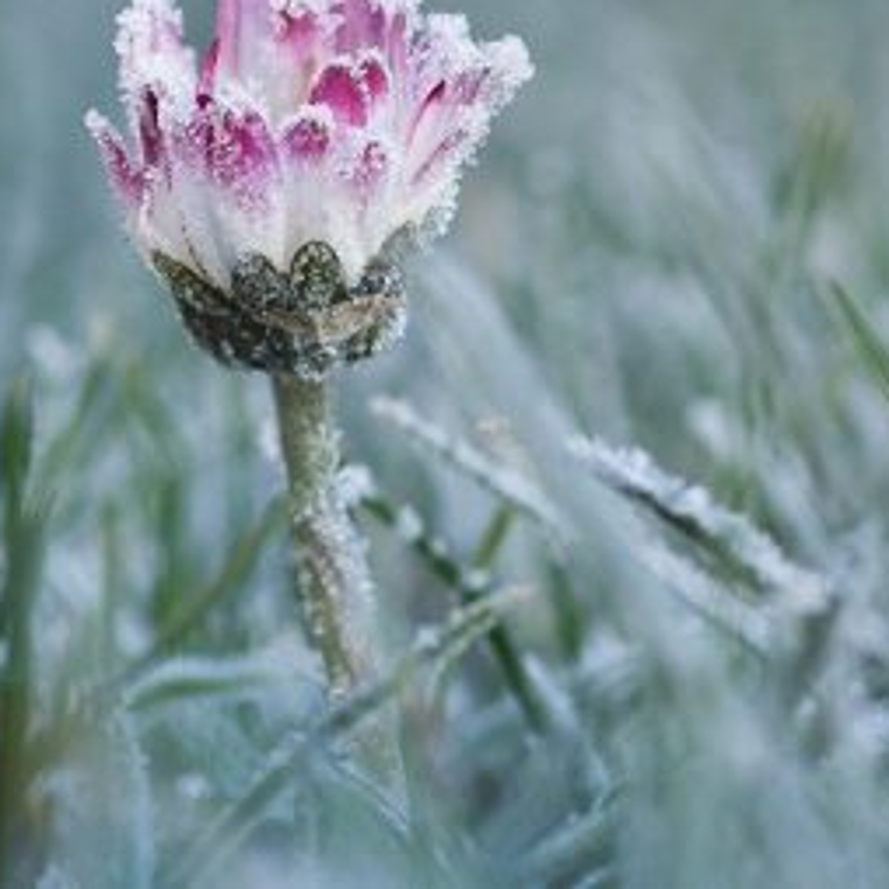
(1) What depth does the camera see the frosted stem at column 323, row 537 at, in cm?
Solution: 11.0 cm
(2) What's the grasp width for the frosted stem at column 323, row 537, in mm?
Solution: 2 mm
